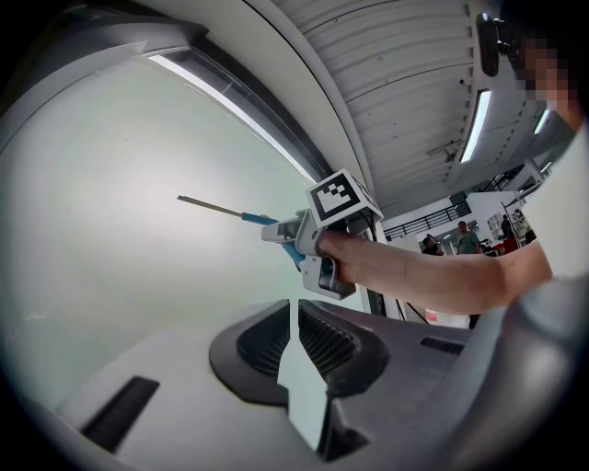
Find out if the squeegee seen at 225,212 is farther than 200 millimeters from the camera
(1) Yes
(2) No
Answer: 1
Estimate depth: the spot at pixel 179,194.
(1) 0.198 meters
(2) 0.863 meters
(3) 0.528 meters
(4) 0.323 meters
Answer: 1
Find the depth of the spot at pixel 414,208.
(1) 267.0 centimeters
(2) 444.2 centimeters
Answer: 1
